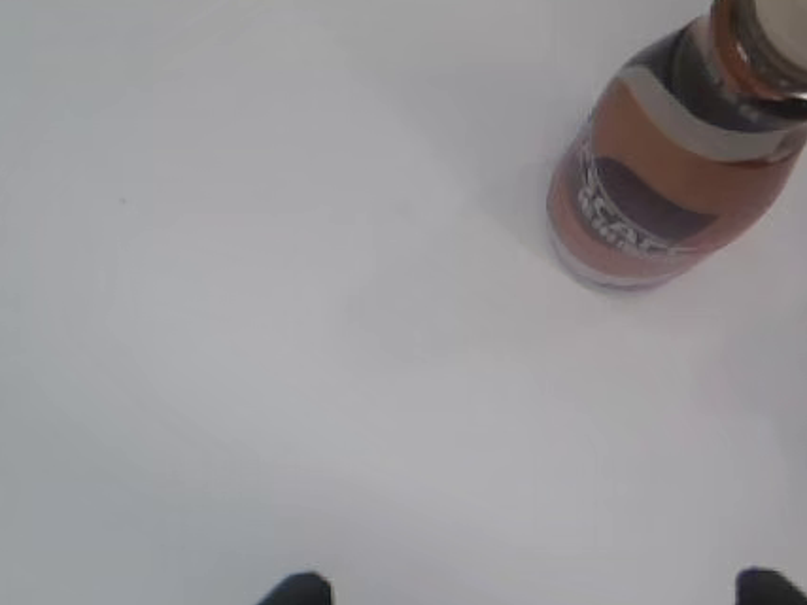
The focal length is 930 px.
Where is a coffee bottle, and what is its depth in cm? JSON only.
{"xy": [668, 182], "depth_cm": 23.4}
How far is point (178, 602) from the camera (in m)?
0.286
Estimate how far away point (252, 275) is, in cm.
30.0
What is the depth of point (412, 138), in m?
0.315
